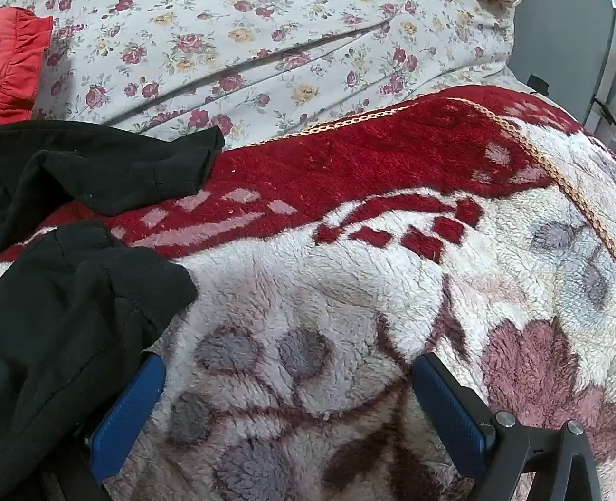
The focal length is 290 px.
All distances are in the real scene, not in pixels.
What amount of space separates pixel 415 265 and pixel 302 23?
31.2 cm

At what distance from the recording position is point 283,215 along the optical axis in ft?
0.582

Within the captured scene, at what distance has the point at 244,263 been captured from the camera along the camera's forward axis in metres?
0.141

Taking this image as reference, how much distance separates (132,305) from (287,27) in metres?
0.337

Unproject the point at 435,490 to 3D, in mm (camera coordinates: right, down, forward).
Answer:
(48, 83, 70)

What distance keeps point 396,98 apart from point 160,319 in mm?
364

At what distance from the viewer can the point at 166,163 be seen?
0.625 feet

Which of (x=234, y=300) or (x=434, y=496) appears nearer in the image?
(x=434, y=496)

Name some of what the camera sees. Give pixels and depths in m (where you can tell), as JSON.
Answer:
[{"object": "pants", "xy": [20, 297]}, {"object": "floral sheet", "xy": [258, 22], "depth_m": 0.263}]

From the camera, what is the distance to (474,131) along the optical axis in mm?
203

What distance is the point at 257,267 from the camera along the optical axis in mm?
141

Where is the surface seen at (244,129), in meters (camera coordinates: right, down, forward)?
(-0.067, -0.134, 0.296)

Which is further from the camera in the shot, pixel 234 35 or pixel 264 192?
pixel 234 35

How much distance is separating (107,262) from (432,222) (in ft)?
0.626

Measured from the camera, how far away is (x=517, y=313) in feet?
0.441

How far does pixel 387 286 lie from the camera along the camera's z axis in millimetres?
142

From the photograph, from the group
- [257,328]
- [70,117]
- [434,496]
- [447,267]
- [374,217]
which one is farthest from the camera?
[70,117]

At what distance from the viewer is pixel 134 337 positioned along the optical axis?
3.39 inches
